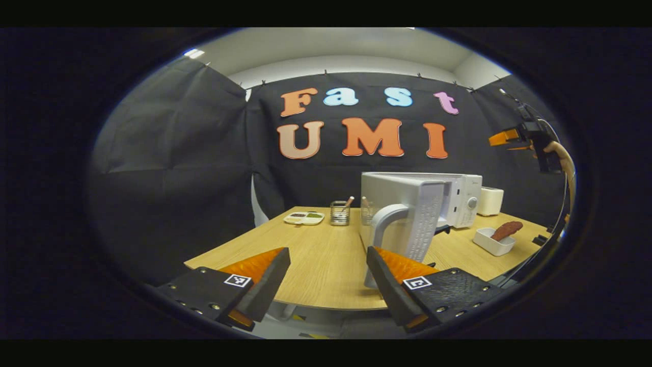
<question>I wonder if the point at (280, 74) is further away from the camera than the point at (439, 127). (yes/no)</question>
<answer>yes</answer>
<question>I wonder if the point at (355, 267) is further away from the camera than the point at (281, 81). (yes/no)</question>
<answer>no</answer>
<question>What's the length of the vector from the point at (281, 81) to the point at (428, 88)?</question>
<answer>1115 mm</answer>
